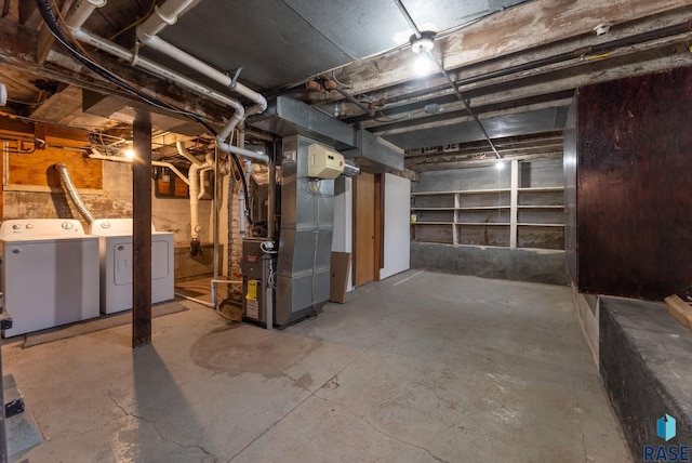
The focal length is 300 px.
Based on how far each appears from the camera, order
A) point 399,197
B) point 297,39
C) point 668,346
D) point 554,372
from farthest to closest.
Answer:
point 399,197 > point 554,372 > point 297,39 > point 668,346

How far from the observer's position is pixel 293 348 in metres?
2.68

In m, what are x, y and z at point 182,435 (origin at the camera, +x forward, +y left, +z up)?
(1.61, 0.88, -1.09)

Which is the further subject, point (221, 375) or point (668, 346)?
point (221, 375)

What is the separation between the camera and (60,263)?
10.4ft

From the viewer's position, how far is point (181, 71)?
2371mm

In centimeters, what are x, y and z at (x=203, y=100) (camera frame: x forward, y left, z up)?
(277, 131, 121)

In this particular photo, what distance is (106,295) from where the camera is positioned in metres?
3.53

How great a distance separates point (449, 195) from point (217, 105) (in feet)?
17.9

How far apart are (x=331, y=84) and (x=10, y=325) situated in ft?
7.98

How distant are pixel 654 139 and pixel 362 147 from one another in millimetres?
2650

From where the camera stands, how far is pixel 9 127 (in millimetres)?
3191

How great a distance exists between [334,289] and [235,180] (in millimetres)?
1981

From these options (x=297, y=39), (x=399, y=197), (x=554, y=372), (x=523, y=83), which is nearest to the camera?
(x=297, y=39)

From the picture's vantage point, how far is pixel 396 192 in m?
6.10

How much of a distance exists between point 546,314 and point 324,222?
2.93 meters

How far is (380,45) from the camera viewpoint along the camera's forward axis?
1988 millimetres

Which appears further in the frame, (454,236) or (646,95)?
(454,236)

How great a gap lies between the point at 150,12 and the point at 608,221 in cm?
322

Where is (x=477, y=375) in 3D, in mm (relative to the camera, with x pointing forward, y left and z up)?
(2230, -978, -1074)

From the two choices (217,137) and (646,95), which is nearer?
(646,95)

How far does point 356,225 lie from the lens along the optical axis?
15.9ft

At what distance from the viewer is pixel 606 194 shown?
2.18m
